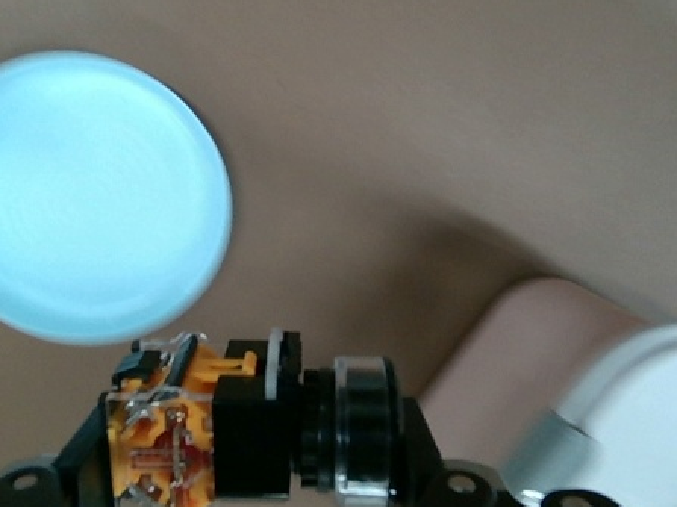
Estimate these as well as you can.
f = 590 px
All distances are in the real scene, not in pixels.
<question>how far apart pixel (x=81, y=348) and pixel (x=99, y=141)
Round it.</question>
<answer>15 centimeters</answer>
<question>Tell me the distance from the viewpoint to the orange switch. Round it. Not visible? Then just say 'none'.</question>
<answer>13 centimeters</answer>
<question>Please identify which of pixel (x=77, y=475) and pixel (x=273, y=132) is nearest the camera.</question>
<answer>pixel (x=77, y=475)</answer>
